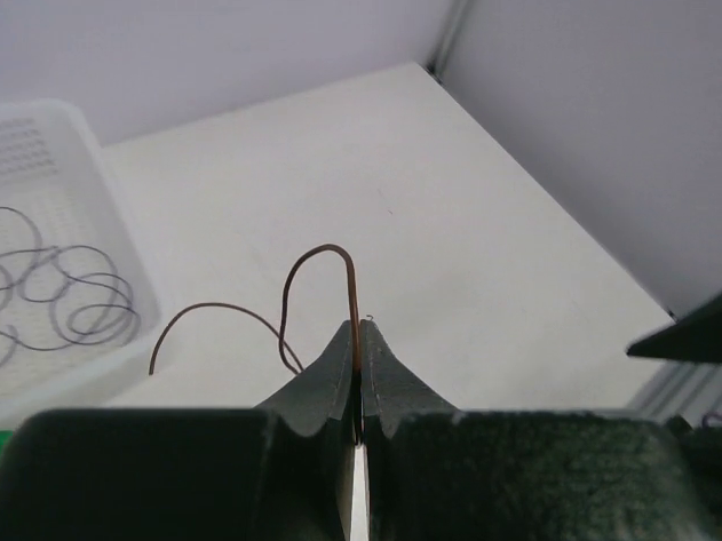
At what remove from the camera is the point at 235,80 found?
691 mm

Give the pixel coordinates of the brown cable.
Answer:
(348, 264)

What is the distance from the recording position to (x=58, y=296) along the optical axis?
1.662 ft

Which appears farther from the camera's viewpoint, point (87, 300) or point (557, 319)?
point (557, 319)

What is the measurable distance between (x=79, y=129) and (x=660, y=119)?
2.593 feet

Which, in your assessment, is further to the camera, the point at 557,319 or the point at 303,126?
the point at 303,126

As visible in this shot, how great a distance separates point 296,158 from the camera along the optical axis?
704 mm

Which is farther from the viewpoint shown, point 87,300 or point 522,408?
point 522,408

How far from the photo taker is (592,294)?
0.686 metres

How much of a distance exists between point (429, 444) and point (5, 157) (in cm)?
68.6

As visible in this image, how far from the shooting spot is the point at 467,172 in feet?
2.533

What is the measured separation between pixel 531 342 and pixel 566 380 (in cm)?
6.6

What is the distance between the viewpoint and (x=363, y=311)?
1.925 feet

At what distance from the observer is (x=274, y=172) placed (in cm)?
67.9

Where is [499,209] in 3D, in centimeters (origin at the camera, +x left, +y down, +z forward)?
(-22.9, -10.0, 74.1)

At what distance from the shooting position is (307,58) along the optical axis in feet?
2.439

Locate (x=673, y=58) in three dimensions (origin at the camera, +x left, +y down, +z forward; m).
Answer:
(-0.438, -0.296, 0.625)

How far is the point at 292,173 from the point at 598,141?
0.515 metres
